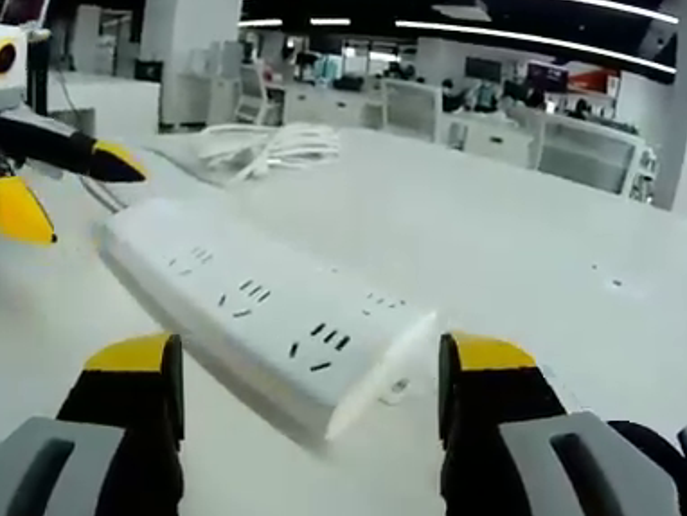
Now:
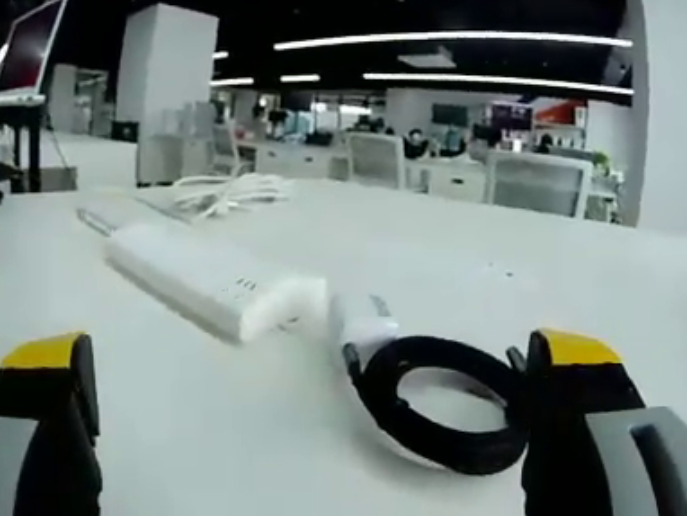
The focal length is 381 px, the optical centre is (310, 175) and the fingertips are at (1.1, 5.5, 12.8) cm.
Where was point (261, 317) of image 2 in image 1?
[362, 402]
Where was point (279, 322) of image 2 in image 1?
[380, 394]
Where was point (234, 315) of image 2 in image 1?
[322, 403]
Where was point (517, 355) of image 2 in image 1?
out of view
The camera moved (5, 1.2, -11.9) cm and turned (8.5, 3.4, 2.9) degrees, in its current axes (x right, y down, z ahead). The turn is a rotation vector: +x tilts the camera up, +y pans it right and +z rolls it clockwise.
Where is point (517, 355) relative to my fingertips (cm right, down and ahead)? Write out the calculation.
Same point in image 1: out of view, so can't triangulate
Depth ≈ 17.9 cm
Right of the camera ≈ 11.9 cm
Down from the camera ≈ 10.4 cm
From the fingertips = (right, down, depth) − fingertips = (11.9, 10.4, 17.9) − (1.1, 5.5, 12.8) = (10.8, 4.9, 5.1) cm
Would the fingertips close on that exact spot? no
